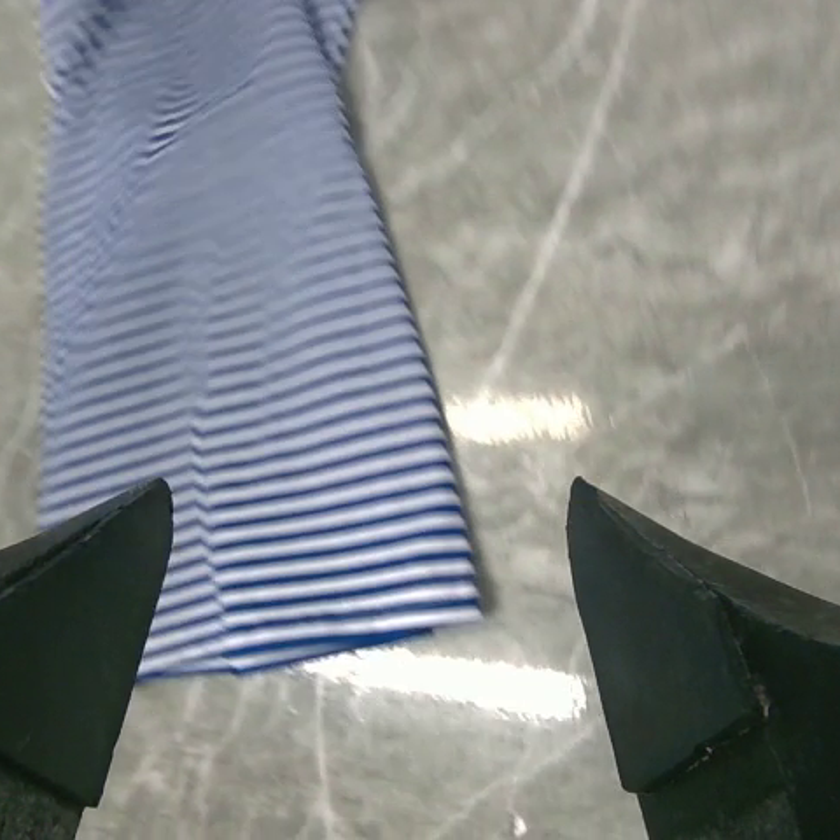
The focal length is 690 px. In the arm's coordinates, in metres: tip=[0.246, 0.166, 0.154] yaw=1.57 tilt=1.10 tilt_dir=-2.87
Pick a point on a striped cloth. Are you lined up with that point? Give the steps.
Striped cloth: at (233, 350)
Where the gripper would land if lowered vertically: (554, 514)
Offset right in the image ≈ -0.166 m
Offset up in the image ≈ 0.087 m
Image right, in the arm's axes = (cos(yaw), sin(yaw)) = (cos(1.57), sin(1.57)) = (0.001, 1.000)
Image up, in the arm's axes = (-sin(yaw), cos(yaw)) = (-1.000, 0.001)
Move = offset right * image right + offset up * image up = -0.166 * (0.001, 1.000) + 0.087 * (-1.000, 0.001) = (-0.087, -0.166) m
Goal = tip + move = (0.246, 0.166) + (-0.087, -0.166) = (0.159, 0.000) m
Length of the move = sqrt((-0.087)^2 + (-0.166)^2) = 0.187 m
Lined up (within 0.02 m)? 0.187 >= 0.02, so no
